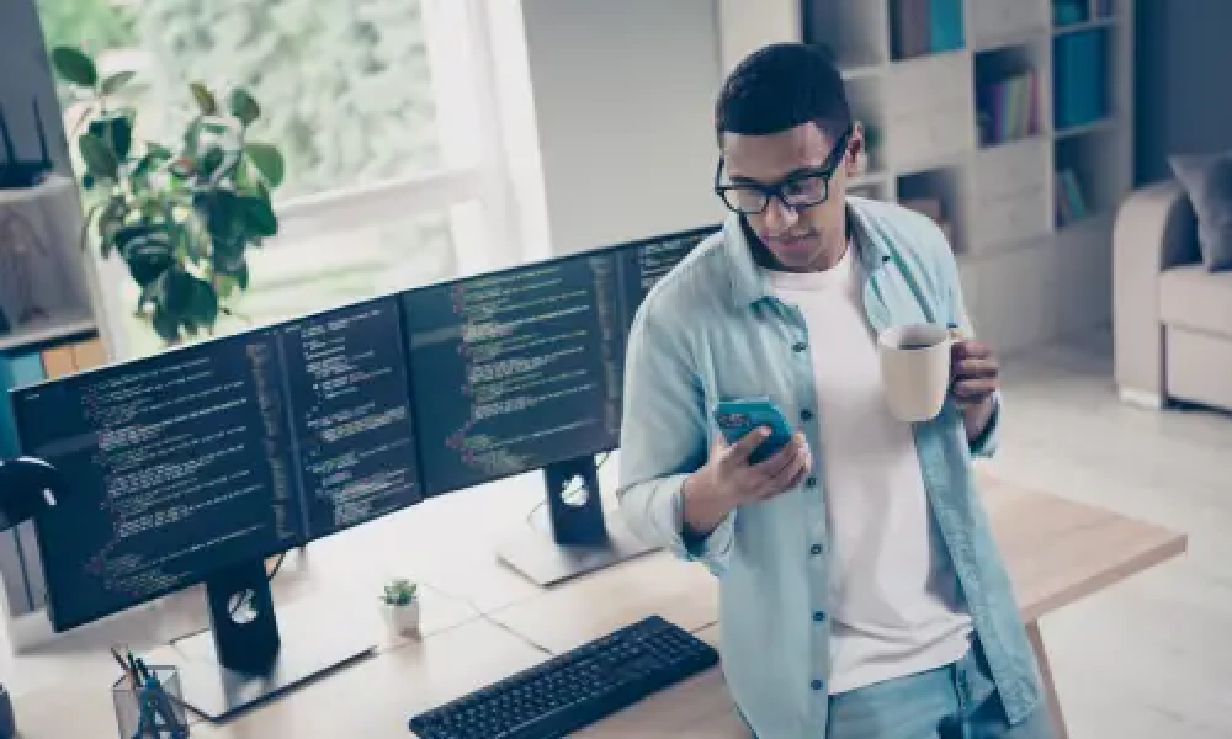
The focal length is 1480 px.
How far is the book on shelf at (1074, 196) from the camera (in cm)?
528.9
